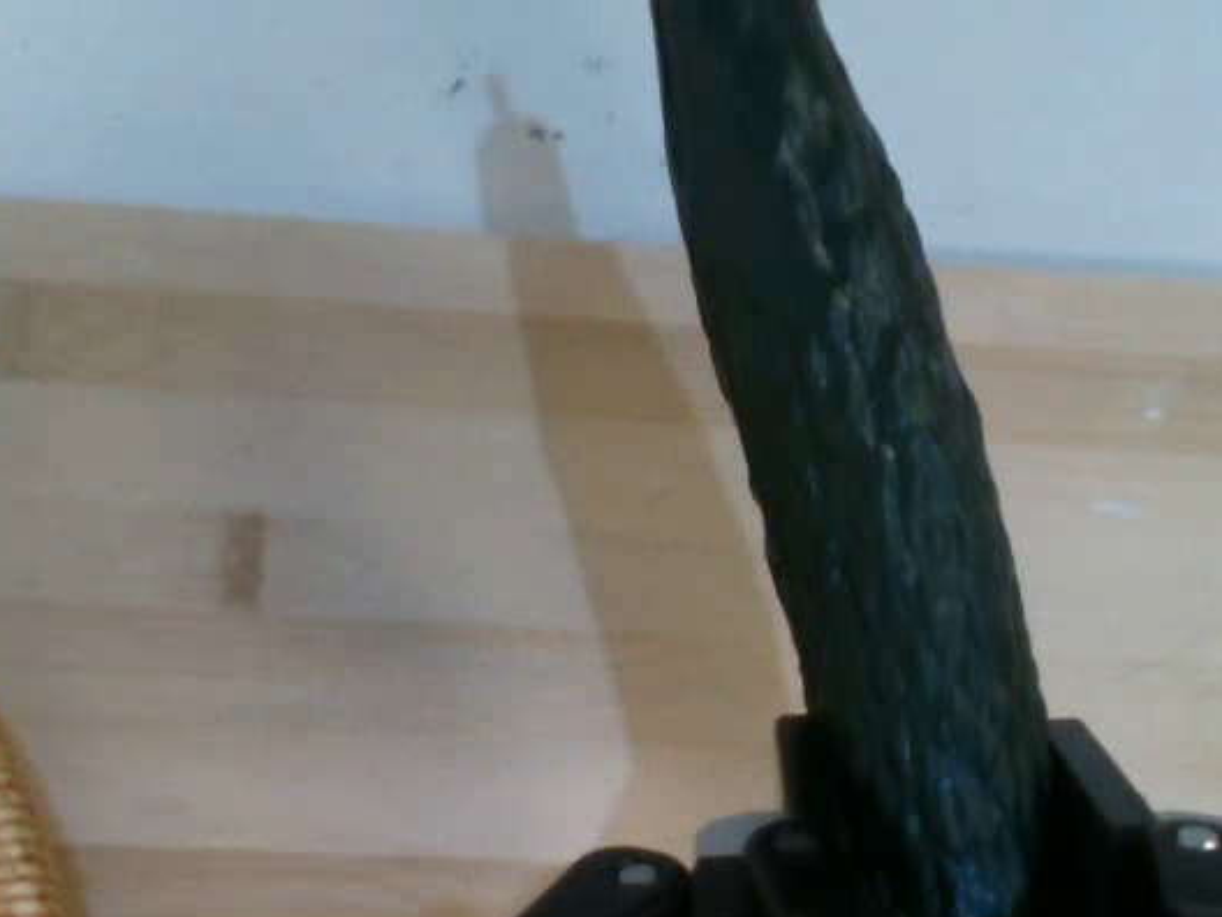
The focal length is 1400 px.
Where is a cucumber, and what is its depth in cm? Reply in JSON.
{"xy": [873, 464], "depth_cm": 15.9}
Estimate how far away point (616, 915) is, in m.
0.127
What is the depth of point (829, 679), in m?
0.164
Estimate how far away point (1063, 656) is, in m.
0.301
